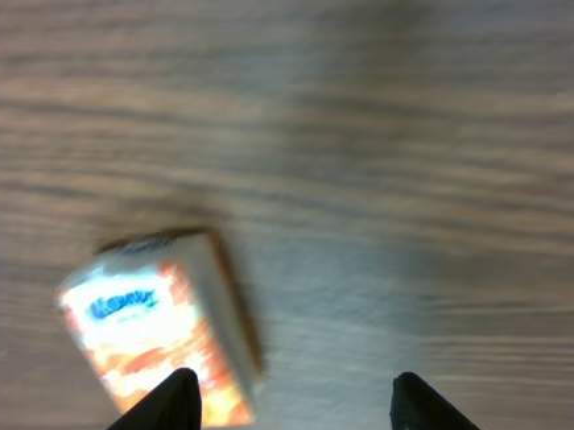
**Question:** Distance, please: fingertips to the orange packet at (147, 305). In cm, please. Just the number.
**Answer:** 7.3

